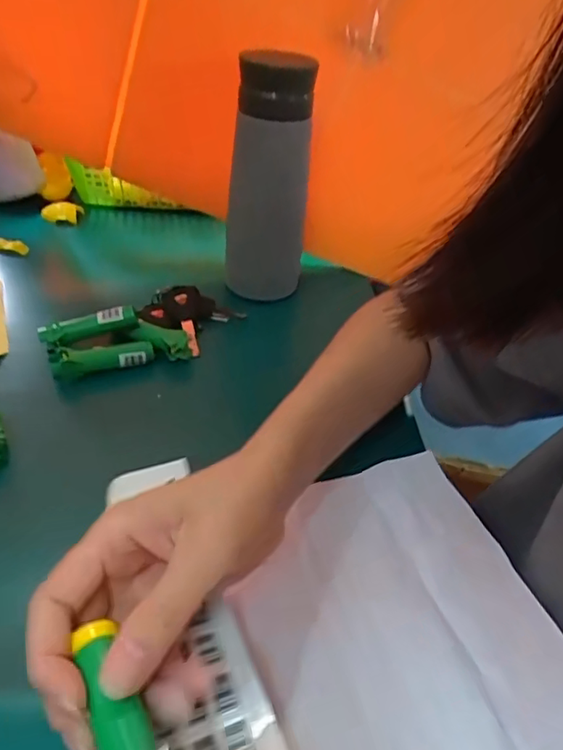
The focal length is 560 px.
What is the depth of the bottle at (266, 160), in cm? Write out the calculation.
Edges: (280, 50), (260, 301)
Real span ≈ 22.2 cm
Span in pixels = √((280 - 260)² + (301 - 50)²) = 252 px
Distance = focal length · real span / span in pixels = 560 · 22.2 / 252 = 49.3 cm
